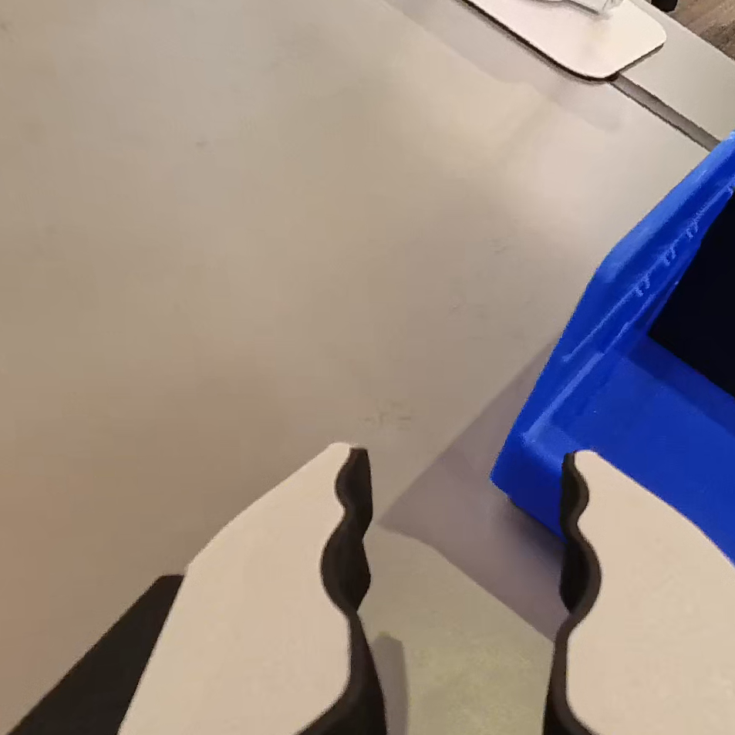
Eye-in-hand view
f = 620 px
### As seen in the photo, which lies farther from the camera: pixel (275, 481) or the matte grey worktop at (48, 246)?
the matte grey worktop at (48, 246)

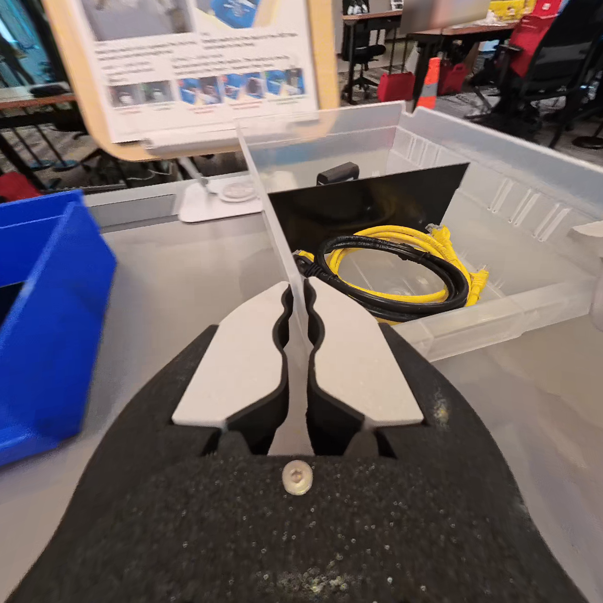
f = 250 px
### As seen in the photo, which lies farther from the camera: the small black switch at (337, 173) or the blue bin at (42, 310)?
the small black switch

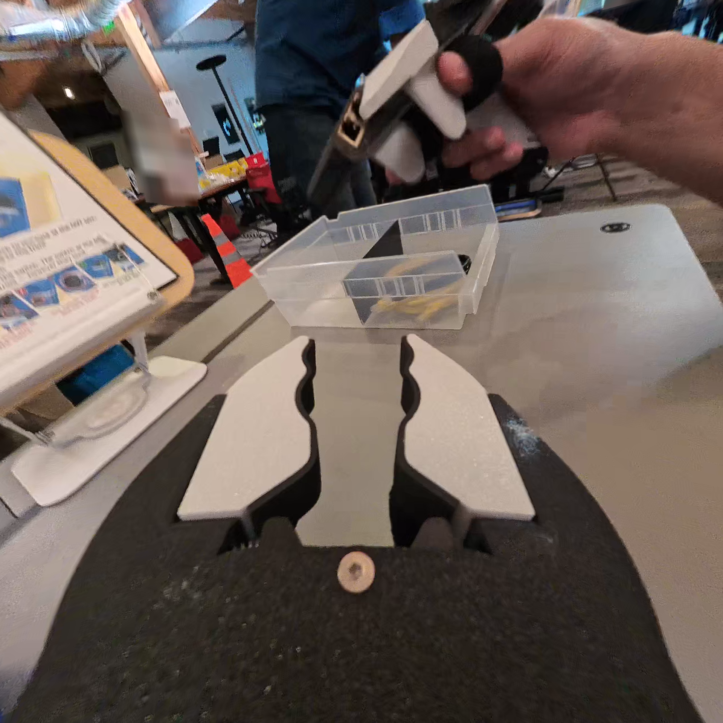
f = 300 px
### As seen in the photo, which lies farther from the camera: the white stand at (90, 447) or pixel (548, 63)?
the white stand at (90, 447)

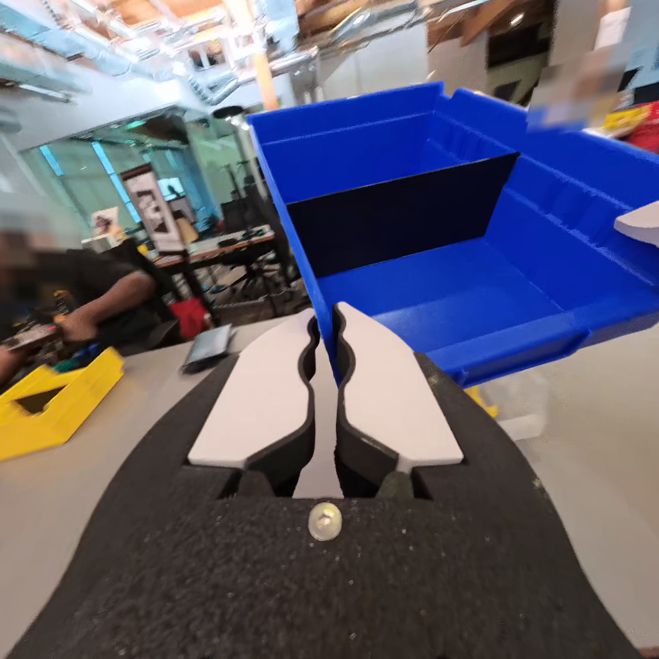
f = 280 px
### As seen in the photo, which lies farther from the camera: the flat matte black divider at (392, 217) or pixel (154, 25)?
pixel (154, 25)

